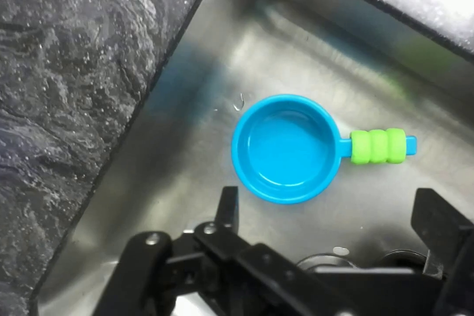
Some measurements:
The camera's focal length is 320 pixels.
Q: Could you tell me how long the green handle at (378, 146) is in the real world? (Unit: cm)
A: ~5.2 centimetres
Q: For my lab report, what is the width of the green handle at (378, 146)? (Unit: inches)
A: ~1.3 inches
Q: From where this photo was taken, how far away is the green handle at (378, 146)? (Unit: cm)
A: ~32.0 centimetres
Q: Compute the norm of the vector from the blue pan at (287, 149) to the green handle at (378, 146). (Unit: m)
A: ~0.105 metres
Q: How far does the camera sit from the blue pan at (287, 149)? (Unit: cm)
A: ~37.8 centimetres
